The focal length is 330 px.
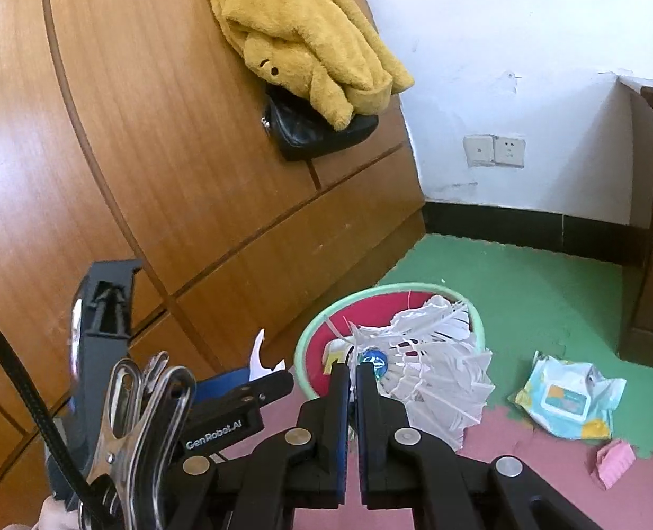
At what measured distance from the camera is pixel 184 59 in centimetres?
45.8

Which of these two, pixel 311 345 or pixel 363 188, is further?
pixel 363 188

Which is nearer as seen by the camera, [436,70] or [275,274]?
[275,274]

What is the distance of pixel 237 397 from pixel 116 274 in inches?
3.74

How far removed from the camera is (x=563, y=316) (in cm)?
59.4

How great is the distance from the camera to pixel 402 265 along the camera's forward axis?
0.995 meters

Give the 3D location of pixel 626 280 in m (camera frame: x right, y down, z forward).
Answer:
(0.711, 0.023, 0.532)

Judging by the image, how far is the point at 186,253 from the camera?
541 mm

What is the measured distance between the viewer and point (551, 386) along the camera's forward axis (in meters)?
0.450

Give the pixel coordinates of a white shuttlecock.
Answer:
[434,373]

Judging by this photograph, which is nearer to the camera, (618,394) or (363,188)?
(618,394)

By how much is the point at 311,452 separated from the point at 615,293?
0.874 metres

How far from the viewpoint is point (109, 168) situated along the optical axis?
42.1cm

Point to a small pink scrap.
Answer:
(614,463)

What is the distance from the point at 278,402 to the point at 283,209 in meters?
0.429

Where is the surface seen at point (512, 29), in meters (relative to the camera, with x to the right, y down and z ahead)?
(0.430, -0.588, 0.541)

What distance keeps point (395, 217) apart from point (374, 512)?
2.508 feet

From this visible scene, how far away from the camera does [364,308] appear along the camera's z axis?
20.16 inches

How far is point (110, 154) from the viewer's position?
418 millimetres

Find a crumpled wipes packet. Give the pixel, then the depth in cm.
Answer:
(569,402), 41.2 cm
